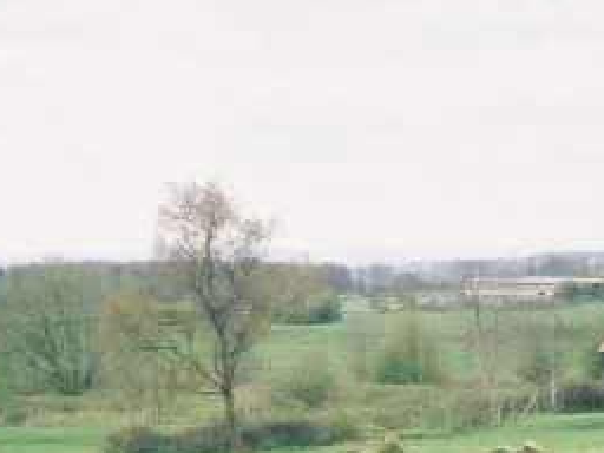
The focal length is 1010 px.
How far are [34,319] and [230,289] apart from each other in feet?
126

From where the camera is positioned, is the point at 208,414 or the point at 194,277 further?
the point at 208,414

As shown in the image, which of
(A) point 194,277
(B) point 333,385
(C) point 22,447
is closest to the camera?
(A) point 194,277

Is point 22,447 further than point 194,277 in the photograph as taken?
Yes

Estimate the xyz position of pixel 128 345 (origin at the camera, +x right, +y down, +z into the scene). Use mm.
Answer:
(-7566, 5309, 45041)

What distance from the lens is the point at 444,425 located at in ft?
148

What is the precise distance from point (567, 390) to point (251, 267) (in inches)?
766

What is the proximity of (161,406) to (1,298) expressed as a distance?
26165 millimetres

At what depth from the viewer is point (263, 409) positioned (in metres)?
52.0

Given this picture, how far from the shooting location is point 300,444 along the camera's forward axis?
143 ft

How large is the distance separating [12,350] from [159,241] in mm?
38470

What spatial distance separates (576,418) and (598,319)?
108 feet

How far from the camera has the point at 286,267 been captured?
142ft

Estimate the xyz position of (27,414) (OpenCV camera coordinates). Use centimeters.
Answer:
(-1691, 1172, 6362)

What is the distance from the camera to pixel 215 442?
143ft

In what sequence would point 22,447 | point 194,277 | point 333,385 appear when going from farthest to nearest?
point 333,385 > point 22,447 > point 194,277

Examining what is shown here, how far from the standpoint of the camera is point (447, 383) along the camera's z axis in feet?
219

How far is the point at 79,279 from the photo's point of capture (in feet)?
265

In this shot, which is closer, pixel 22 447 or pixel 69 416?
pixel 22 447

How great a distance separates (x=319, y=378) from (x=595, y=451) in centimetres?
3261

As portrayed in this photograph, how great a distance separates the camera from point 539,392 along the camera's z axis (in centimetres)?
5132

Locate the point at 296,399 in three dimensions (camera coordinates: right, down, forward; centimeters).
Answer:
(-30, 1007, 5796)

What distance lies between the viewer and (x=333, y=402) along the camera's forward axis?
59007mm
